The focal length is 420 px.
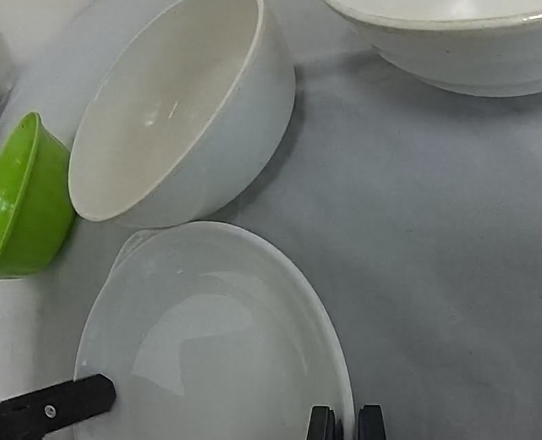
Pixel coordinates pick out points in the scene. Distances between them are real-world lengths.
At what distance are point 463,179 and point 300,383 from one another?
0.090 meters

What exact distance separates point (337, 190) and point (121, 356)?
11.6 centimetres

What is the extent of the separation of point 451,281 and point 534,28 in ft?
0.278

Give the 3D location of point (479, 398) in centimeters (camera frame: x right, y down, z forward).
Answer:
(6.4, 5.4, 11.0)

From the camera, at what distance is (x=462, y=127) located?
0.144 metres

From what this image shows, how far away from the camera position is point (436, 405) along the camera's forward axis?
0.382 feet

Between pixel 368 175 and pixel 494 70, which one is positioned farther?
pixel 368 175

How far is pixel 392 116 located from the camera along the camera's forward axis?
163 millimetres

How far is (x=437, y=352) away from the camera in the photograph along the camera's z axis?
0.403 ft

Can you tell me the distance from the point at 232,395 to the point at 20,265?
21.0cm

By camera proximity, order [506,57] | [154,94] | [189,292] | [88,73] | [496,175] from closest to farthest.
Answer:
[506,57]
[496,175]
[189,292]
[154,94]
[88,73]

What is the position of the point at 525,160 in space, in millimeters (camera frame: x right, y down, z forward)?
(86, -24, 126)

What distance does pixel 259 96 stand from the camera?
0.513ft

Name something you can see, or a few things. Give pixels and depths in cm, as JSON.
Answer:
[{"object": "white bowl", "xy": [183, 107], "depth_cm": 23.2}, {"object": "white plate", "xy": [210, 368], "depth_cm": 15.4}]

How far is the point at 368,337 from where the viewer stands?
0.138 meters

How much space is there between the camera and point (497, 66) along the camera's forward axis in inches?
4.17

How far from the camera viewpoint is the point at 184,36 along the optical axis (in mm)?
220

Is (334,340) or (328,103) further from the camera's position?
(328,103)
